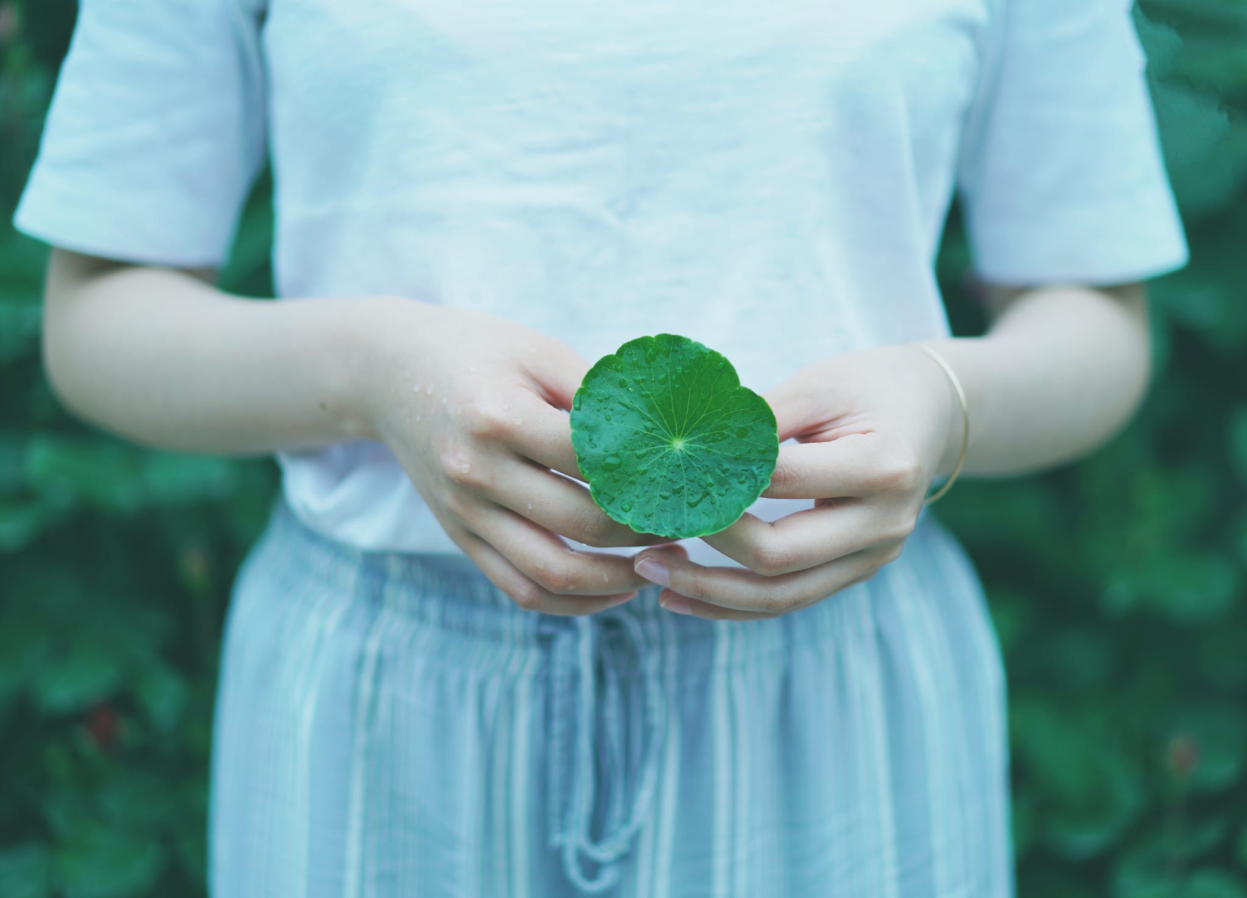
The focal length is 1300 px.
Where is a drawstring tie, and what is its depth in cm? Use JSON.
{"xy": [583, 752], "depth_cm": 57.9}
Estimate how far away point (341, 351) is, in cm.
55.2
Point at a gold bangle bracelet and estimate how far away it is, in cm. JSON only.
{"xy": [963, 418], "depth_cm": 56.9}
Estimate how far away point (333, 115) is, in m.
0.561
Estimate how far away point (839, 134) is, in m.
0.558
